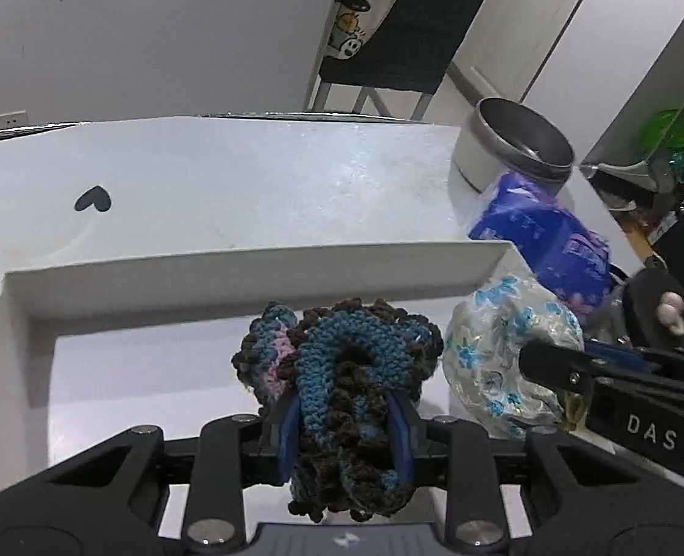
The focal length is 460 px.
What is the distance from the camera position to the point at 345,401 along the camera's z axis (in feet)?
0.442

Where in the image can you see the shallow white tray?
(249,270)

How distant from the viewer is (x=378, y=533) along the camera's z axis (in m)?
0.059

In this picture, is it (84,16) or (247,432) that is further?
(84,16)

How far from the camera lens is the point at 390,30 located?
3.357ft

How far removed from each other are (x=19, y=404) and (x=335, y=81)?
1111 millimetres

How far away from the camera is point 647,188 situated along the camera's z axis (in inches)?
53.37

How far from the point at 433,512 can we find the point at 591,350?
0.122m

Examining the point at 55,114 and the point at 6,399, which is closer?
the point at 6,399

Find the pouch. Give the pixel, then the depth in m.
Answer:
(505, 355), 0.208 m

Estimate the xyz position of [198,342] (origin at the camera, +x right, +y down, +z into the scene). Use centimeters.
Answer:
(-8.3, 3.7, 25.1)

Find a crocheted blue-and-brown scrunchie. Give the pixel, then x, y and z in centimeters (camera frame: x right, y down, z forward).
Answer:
(341, 373), at (0.0, 3.1, 14.4)

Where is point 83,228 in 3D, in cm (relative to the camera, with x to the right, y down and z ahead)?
(-17.8, -3.6, 27.6)

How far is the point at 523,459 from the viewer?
3.50 inches

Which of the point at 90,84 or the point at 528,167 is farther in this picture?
the point at 90,84

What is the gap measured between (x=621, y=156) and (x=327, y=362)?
1789mm

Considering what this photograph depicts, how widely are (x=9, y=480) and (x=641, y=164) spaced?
1.759 meters

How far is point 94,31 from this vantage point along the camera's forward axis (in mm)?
743

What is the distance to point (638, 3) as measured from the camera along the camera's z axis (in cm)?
110.7

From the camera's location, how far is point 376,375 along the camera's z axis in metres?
0.141
